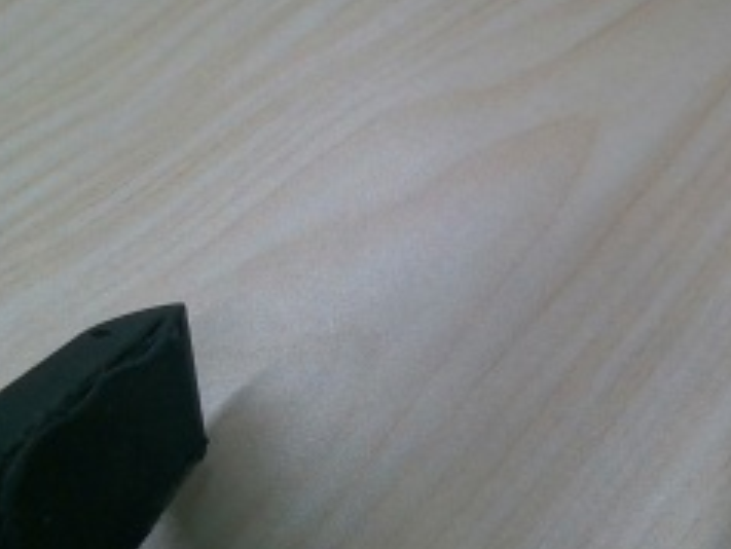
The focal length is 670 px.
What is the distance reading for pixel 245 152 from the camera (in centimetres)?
12.4

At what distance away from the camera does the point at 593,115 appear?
0.389ft

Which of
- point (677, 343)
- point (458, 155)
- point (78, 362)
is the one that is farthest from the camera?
point (458, 155)

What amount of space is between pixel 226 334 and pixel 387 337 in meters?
0.025

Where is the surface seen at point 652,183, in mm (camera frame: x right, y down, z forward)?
(49, -16, 110)

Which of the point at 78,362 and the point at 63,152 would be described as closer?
the point at 78,362

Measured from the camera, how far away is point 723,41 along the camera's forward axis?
4.85 inches

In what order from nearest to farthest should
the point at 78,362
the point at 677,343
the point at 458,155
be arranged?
the point at 78,362
the point at 677,343
the point at 458,155

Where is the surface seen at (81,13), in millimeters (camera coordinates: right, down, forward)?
(-56, -53, 147)

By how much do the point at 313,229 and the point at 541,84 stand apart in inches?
2.00

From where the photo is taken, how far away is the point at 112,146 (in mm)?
129

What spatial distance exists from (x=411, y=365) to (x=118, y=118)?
0.074 metres

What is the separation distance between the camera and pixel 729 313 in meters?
0.097

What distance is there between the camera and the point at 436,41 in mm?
132

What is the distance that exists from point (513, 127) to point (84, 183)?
7.6 centimetres

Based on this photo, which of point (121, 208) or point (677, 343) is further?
point (121, 208)

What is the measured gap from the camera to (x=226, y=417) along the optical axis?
10.1 cm

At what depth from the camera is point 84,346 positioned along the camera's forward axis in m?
0.078

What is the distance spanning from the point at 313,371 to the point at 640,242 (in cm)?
5.6

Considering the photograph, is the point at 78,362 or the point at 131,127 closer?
the point at 78,362

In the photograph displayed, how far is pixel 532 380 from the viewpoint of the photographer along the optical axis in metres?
0.097

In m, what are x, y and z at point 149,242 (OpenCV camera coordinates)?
(-0.035, -0.005, 0.118)

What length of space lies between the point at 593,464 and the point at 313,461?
0.040m
